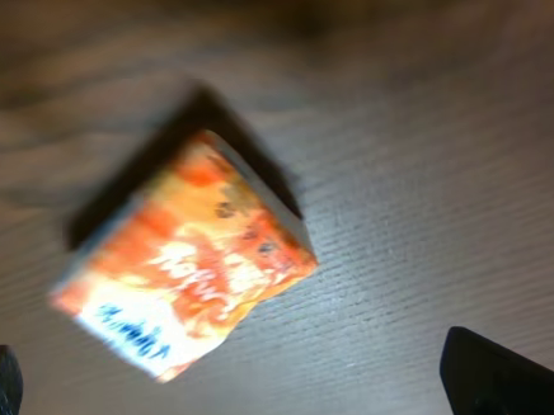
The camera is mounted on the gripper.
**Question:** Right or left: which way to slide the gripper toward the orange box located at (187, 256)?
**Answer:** In this image, the orange box sits on the gripper's left.

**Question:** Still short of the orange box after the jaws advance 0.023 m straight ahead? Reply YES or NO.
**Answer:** YES

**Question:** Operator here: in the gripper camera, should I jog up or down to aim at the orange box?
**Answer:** Going by the hand-eye camera, the hand must shift toward the orange box up.

